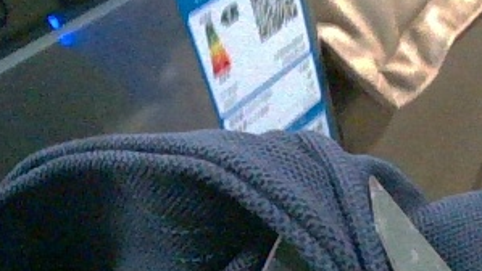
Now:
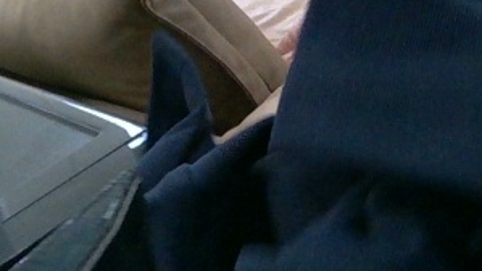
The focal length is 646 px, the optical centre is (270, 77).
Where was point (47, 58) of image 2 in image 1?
out of view
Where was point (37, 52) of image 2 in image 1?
out of view
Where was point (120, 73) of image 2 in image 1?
out of view
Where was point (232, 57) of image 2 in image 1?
out of view
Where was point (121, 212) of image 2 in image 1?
on the gripper
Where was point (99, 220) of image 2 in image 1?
on the gripper
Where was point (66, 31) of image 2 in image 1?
out of view
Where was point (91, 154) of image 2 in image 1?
out of view
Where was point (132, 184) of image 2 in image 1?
on the gripper
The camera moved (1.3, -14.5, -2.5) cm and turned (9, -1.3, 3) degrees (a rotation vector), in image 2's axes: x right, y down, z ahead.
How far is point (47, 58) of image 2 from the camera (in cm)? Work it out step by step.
In image 1: out of view, so can't triangulate
Estimated depth ≈ 78.5 cm
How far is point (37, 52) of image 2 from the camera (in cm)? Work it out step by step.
In image 1: out of view, so can't triangulate
Estimated depth ≈ 79.1 cm
